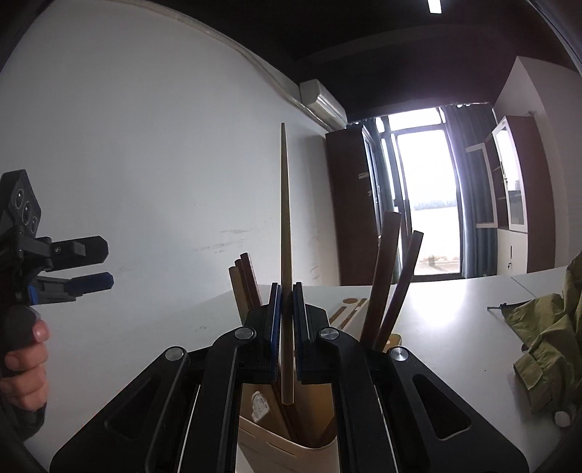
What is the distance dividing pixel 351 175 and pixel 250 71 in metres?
1.361

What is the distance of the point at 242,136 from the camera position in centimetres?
118.7

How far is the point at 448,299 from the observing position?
1.646 feet

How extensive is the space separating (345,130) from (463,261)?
2.278 meters

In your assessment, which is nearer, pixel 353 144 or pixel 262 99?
pixel 262 99

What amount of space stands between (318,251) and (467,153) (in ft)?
7.792

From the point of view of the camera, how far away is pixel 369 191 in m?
2.036

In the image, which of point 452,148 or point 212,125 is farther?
point 452,148

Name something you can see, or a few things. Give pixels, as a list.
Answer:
- cream utensil holder [287,442]
- green jacket [546,346]
- pale chopstick [284,218]

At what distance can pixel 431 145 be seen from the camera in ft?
8.123

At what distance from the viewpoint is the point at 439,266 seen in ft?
8.766

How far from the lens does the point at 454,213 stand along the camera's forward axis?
2.454 meters

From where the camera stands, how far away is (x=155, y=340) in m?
0.498

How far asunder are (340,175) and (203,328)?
1988 mm

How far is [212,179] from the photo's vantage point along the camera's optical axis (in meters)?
1.007

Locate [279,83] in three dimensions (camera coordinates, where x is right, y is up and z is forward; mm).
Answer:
(-86, 1265, 1513)

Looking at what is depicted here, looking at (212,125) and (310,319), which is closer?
(310,319)

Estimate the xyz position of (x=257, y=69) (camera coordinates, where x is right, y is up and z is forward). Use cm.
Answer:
(-24.7, 128.0, 132.5)
